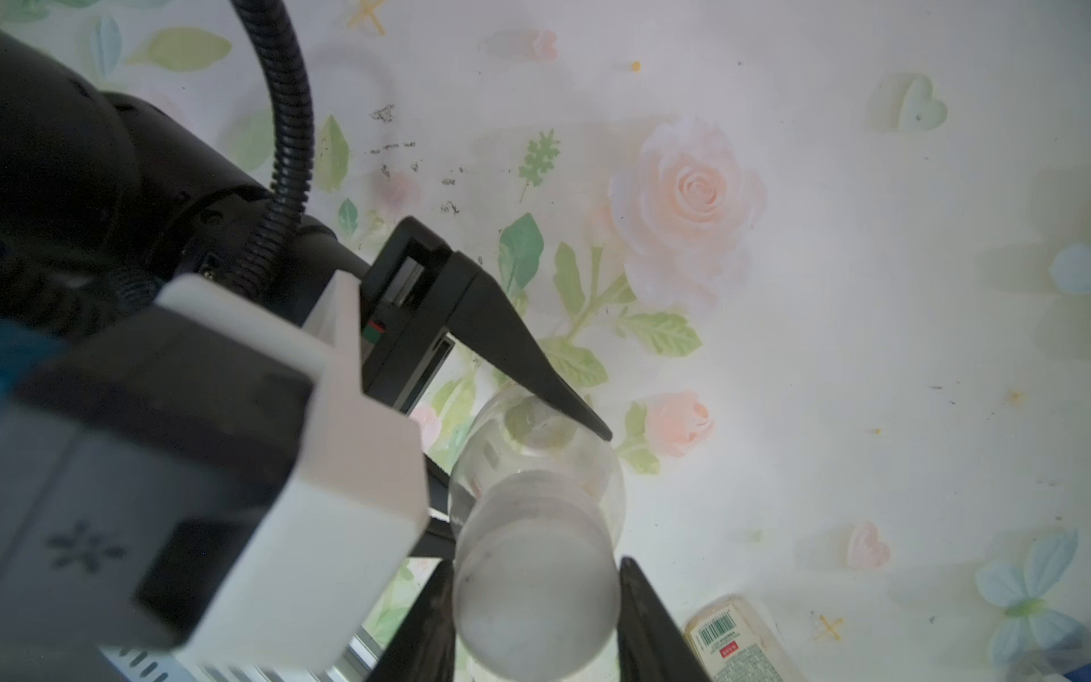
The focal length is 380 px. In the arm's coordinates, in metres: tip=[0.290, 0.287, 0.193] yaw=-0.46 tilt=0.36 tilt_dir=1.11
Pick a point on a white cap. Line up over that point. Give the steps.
White cap: at (536, 572)
Going straight down, the gripper lands at: (538, 574)
Offset right in the picture ≈ 0.000 m
Offset up in the picture ≈ 0.008 m
Picture right, in the arm's axes = (cos(yaw), sin(yaw)) = (cos(-0.46), sin(-0.46)) = (0.896, -0.444)
Picture up, in the arm's axes = (-sin(yaw), cos(yaw)) = (0.444, 0.896)
Move = offset right × picture right + offset up × picture up = 0.000 × (0.896, -0.444) + 0.008 × (0.444, 0.896) = (0.004, 0.007) m
Target = tip + move = (0.290, 0.287) + (0.004, 0.007) = (0.294, 0.294) m
Length of the move = √(0.004² + 0.007²) = 0.008 m
Lined up to begin with (within 0.02 m)? 0.008 < 0.02, so yes
